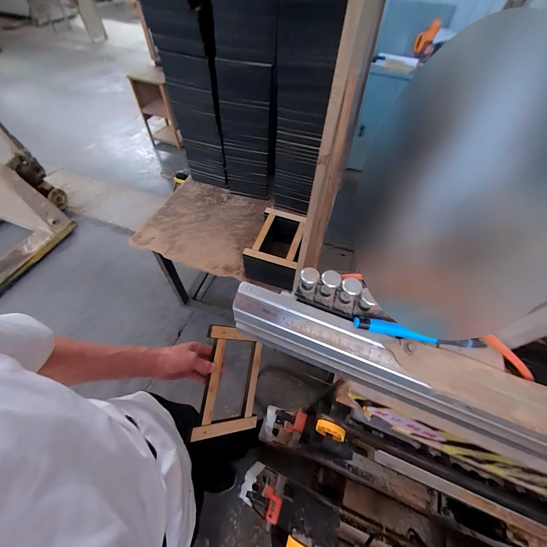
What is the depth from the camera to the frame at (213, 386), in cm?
61.3
